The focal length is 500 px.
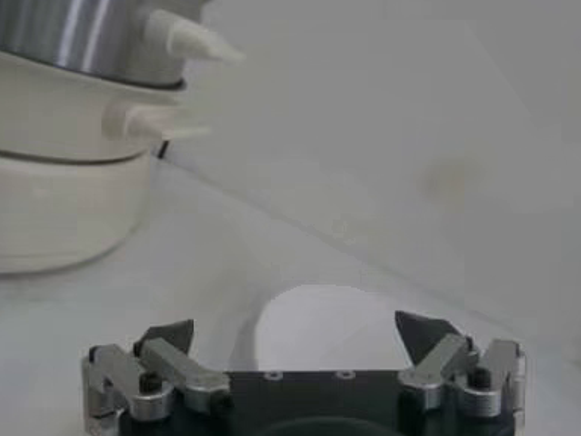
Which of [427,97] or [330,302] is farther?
[427,97]

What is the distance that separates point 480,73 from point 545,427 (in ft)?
1.252

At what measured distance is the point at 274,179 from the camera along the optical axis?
2.217ft

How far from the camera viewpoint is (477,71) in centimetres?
58.9

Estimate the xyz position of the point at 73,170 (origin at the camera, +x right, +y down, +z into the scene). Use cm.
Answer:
(-14.0, -3.1, 31.5)

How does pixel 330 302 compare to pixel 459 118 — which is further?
pixel 459 118

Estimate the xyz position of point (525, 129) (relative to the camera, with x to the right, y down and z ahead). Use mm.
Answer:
(277, -104, 593)

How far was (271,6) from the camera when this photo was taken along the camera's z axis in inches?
24.79

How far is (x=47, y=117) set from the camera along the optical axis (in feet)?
0.930

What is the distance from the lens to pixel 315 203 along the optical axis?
0.673 metres

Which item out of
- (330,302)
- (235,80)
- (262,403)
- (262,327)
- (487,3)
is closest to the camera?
(262,403)

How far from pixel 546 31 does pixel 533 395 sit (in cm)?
39.2

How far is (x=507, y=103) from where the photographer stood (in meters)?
0.590

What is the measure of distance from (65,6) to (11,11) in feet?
0.090

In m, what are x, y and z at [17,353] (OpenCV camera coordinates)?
(-0.154, 0.076, 0.275)

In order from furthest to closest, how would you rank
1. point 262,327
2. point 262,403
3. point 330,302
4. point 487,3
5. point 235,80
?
point 235,80, point 487,3, point 330,302, point 262,327, point 262,403

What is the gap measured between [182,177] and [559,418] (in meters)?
0.498

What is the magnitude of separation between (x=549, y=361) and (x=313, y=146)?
0.395 meters

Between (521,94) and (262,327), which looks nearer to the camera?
(262,327)

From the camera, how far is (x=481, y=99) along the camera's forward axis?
0.595 meters

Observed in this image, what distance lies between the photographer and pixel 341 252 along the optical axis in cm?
66.0

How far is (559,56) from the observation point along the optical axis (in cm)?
56.6

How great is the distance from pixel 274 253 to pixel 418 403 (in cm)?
41.2
